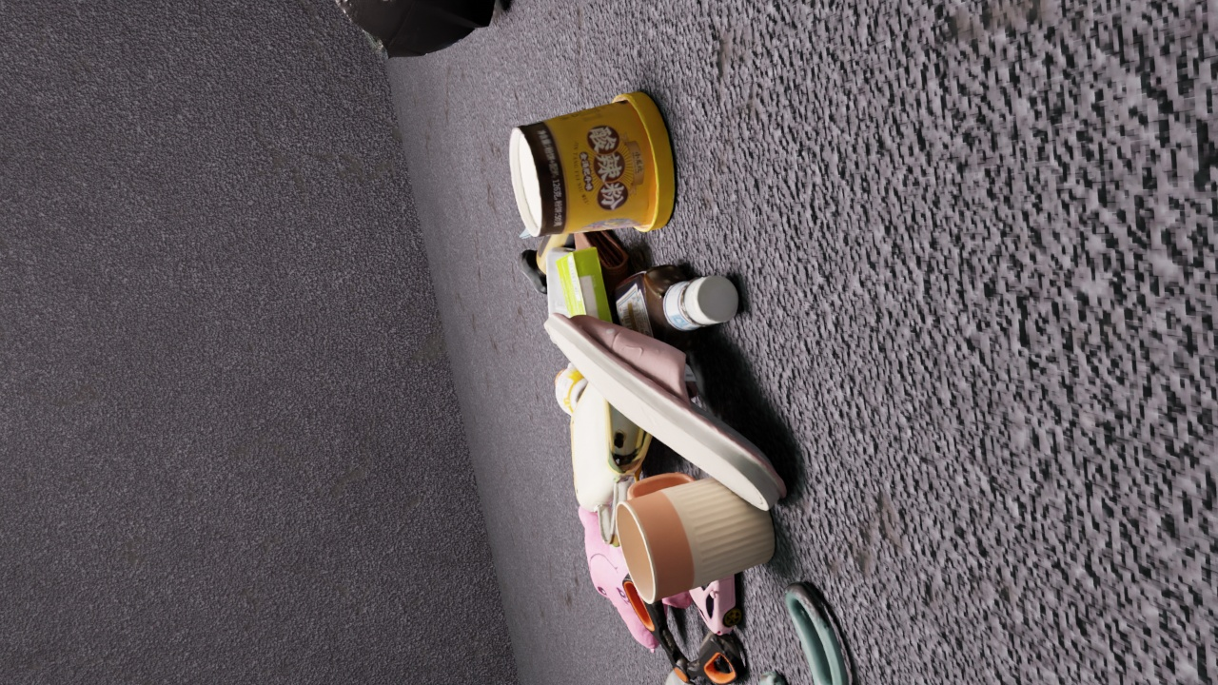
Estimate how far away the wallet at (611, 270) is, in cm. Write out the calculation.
Edge pixels: (575, 234), (618, 320)
True size ≈ 10.1 cm
Size in the image = sqrt((618 - 575)^2 + (320 - 234)^2) = 96 px
Focal length ≈ 870 px
Distance = focal length * true size / size in the image = 870 * 10.1 / 96 = 91.5 cm
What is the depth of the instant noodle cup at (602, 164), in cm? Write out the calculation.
Edge pixels: (508, 163), (674, 163)
True size ≈ 14.1 cm
Size in the image = 674 - 508 = 166 px
Distance = focal length * true size / size in the image = 870 * 14.1 / 166 = 73.9 cm
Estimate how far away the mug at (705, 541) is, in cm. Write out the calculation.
Edge pixels: (625, 560), (769, 511)
True size ≈ 12.5 cm
Size in the image = sqrt((769 - 625)^2 + (560 - 511)^2) = 152 px
Distance = focal length * true size / size in the image = 870 * 12.5 / 152 = 71.5 cm
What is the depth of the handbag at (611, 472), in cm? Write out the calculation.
Edge pixels: (586, 384), (615, 544)
True size ≈ 16.9 cm
Size in the image = sqrt((615 - 586)^2 + (544 - 384)^2) = 163 px
Distance = focal length * true size / size in the image = 870 * 16.9 / 163 = 90.2 cm
